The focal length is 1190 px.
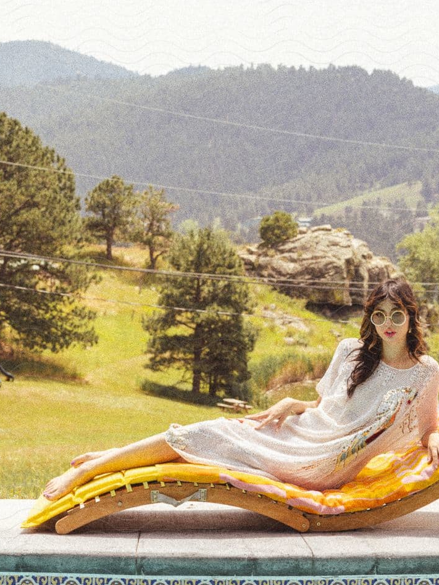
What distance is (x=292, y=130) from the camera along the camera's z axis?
122ft

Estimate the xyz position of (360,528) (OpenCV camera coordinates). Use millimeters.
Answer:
(616, 1023, 5248)

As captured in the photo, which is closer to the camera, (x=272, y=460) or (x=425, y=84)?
(x=272, y=460)

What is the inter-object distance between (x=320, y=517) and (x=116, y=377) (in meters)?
22.1

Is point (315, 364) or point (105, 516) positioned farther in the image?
point (315, 364)

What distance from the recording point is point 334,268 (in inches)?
1159

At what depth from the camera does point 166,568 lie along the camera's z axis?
4812 mm

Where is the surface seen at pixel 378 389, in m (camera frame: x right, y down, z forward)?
(0.69, 0.42, 5.20)

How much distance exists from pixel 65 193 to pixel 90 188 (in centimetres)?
129

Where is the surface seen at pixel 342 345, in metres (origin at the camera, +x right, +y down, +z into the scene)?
(0.56, 0.24, 5.43)

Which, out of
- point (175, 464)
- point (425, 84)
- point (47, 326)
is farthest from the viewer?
point (425, 84)

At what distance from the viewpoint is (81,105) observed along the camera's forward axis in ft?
103

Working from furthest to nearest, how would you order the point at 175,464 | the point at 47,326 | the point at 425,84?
the point at 425,84
the point at 47,326
the point at 175,464

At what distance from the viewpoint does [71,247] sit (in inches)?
1045

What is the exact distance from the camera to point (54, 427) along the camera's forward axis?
26204 millimetres

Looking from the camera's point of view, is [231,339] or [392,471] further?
[231,339]

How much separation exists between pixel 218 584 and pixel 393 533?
0.86 m

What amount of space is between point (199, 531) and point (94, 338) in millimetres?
21035

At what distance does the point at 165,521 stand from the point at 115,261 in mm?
22458

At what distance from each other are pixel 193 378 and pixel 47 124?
806 centimetres

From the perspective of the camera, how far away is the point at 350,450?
16.8ft

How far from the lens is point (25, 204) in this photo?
26272 mm

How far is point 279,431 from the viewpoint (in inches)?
207
